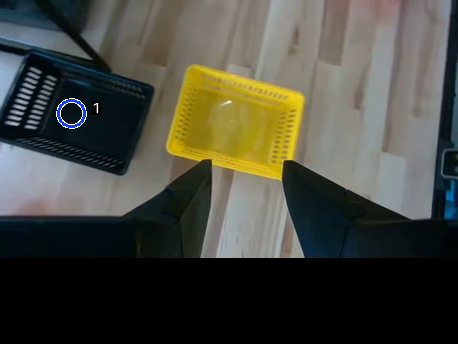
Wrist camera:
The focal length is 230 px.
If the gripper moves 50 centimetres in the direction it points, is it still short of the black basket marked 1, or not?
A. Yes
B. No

B.

